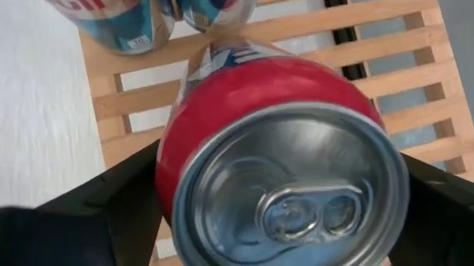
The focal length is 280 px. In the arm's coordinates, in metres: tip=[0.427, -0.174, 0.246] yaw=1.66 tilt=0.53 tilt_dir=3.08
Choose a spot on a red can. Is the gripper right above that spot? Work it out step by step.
Red can: pixel (261, 100)
Spot straight below the gripper: (262, 155)
Error right in the picture ≈ -0.009 m
Error up in the picture ≈ 0.013 m
Picture right, in the arm's axes = (cos(yaw), sin(yaw)) = (cos(1.66), sin(1.66)) = (-0.089, 0.996)
Picture up, in the arm's axes = (-sin(yaw), cos(yaw)) = (-0.996, -0.089)
Move = error right * picture right + error up * picture up = -0.009 * (-0.089, 0.996) + 0.013 * (-0.996, -0.089) = (-0.012, -0.010) m
Goal = tip + move = (0.427, -0.174) + (-0.012, -0.010) = (0.415, -0.184) m
Length of the move = sqrt((-0.012)^2 + (-0.010)^2) = 0.016 m
Lined up (within 0.02 m)? 0.016 < 0.02, so yes
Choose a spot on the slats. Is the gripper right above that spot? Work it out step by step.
Slats: pixel (367, 46)
Spot straight below the gripper: (262, 155)
Error right in the picture ≈ 0.090 m
Error up in the picture ≈ 0.075 m
Picture right, in the arm's axes = (cos(yaw), sin(yaw)) = (cos(1.66), sin(1.66)) = (-0.089, 0.996)
Picture up, in the arm's axes = (-sin(yaw), cos(yaw)) = (-0.996, -0.089)
Move = error right * picture right + error up * picture up = 0.090 * (-0.089, 0.996) + 0.075 * (-0.996, -0.089) = (-0.083, 0.083) m
Goal = tip + move = (0.427, -0.174) + (-0.083, 0.083) = (0.344, -0.091) m
Length of the move = sqrt((-0.083)^2 + 0.083^2) = 0.117 m
Lined up (within 0.02 m)? 0.117 >= 0.02, so no
